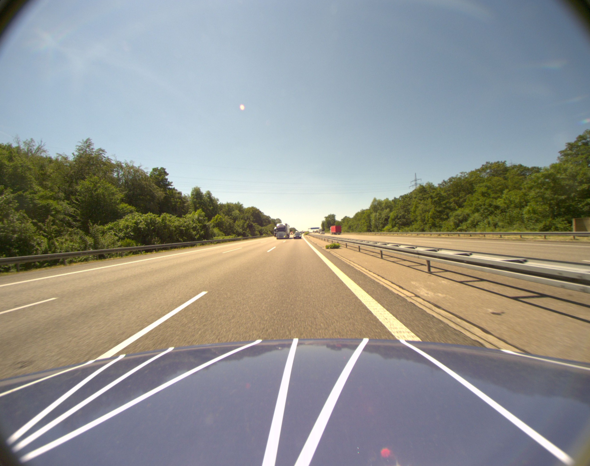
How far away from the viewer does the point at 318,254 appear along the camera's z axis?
14.5m

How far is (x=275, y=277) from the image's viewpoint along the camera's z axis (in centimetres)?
789

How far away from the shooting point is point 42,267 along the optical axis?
13.3 m

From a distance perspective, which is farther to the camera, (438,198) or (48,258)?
(438,198)

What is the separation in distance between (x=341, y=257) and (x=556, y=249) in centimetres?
1339

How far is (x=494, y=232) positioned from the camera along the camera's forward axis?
76.5 ft

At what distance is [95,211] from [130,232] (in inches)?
994

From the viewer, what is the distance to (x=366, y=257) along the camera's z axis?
478 inches

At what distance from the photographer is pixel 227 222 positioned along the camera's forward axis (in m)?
51.4

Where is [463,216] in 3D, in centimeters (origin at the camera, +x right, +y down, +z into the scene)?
(2599, -298, 3225)

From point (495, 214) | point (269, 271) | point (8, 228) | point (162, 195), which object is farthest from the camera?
point (162, 195)

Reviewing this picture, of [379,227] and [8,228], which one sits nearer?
[8,228]

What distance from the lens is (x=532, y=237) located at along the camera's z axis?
19957 millimetres

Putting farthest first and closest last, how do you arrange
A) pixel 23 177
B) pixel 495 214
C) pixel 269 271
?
pixel 495 214
pixel 23 177
pixel 269 271

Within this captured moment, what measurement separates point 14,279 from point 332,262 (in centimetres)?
1434

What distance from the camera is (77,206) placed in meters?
37.2

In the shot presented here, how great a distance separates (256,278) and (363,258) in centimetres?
667

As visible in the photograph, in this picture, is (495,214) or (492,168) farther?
(492,168)

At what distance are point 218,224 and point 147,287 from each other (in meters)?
44.3

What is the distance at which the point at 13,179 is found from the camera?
2340 centimetres

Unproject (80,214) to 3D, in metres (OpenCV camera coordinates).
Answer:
(-36.01, -3.43, 34.52)

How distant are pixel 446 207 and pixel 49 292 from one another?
194ft

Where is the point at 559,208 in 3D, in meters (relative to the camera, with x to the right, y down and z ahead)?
(27.41, -2.83, 21.56)
